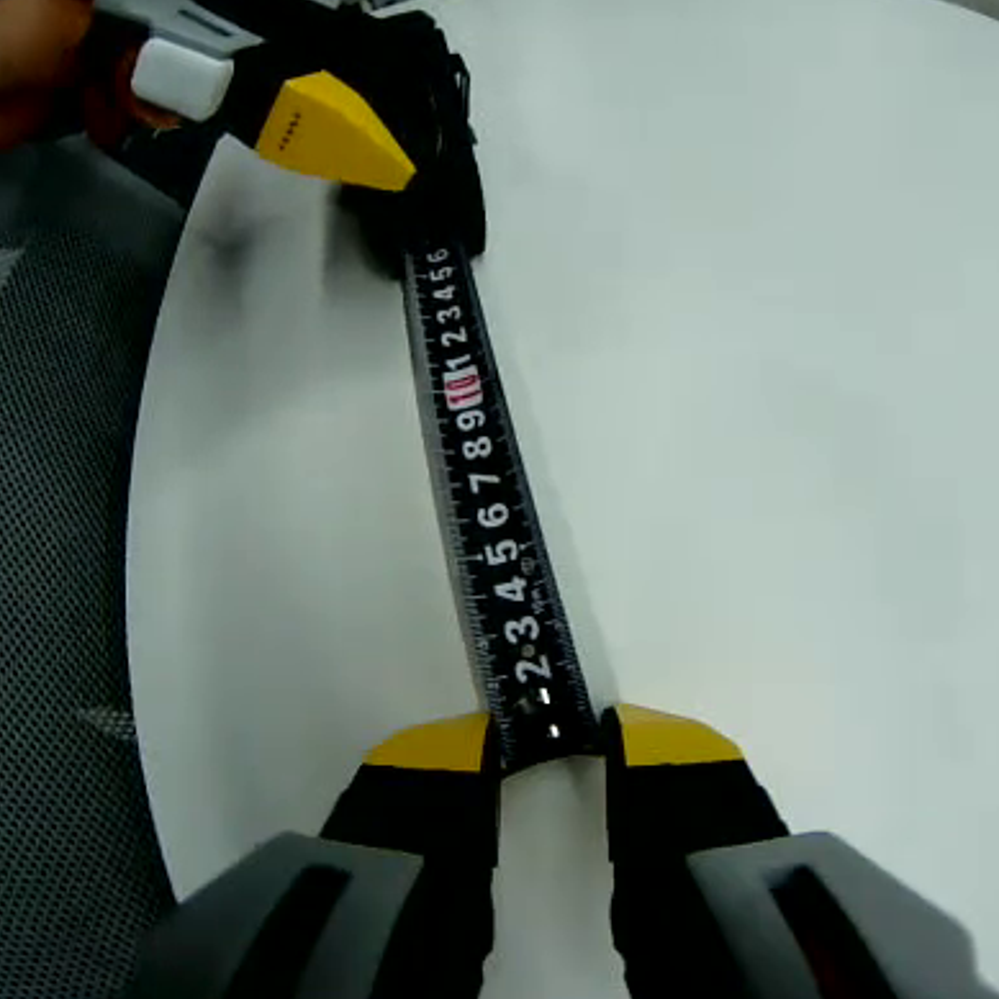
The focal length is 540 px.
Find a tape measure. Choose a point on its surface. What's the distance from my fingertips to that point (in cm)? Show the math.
Where the fingertips would meet: at (572, 703), depth ≈ 12.5 cm
Tape measure: at (514, 622), depth ≈ 12.4 cm
Forward = object depth − fingertip depth = 12.4 − 12.5 = -0.1 cm
Right of the fingertips ≈ -1.4 cm
Down from the fingertips ≈ -2.2 cm
Straight-line distance = √(forward² + right² + down²) = √((-0.1)² + (-1.4)² + (-2.2)²) = 2.6 cm
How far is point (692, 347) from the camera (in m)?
0.170
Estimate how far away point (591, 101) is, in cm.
24.2
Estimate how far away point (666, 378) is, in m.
0.166
